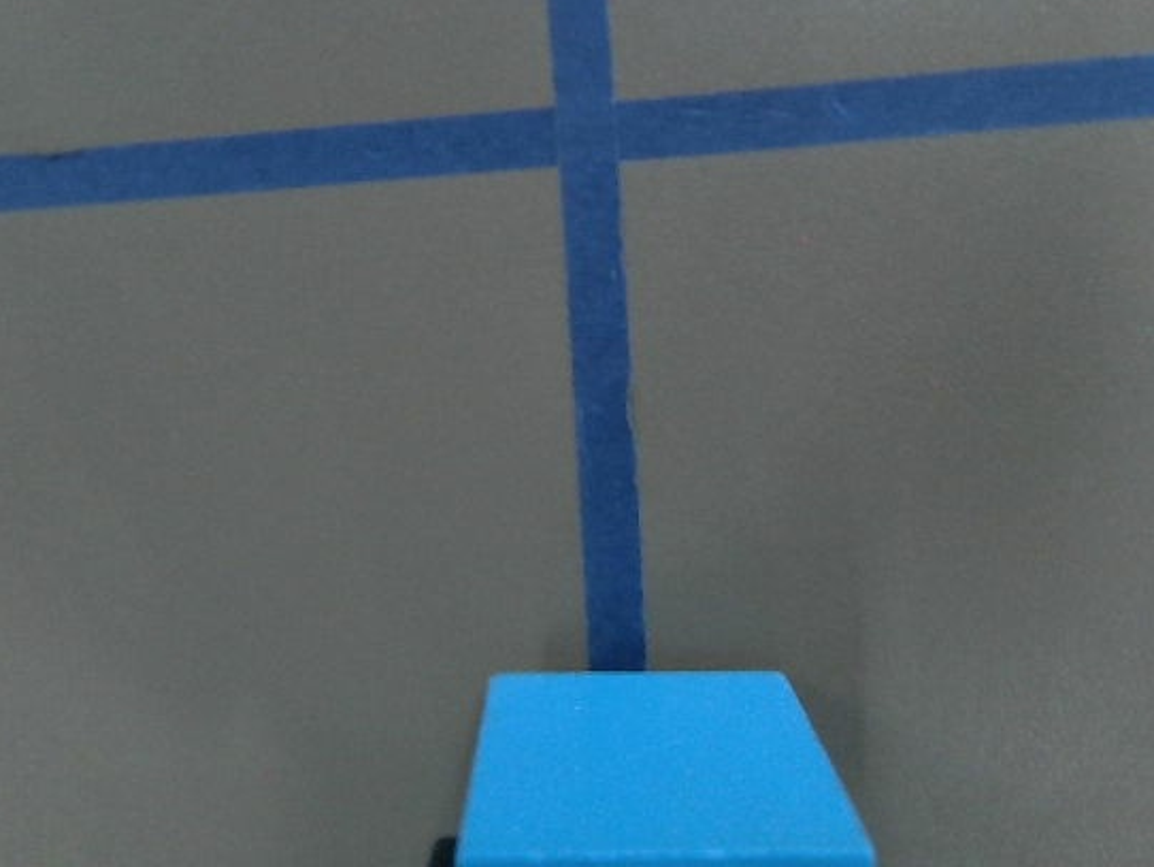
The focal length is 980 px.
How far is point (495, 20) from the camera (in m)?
0.167
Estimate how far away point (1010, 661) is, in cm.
16.2
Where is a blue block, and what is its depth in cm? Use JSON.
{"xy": [650, 770], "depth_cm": 11.7}
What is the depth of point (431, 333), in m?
0.170
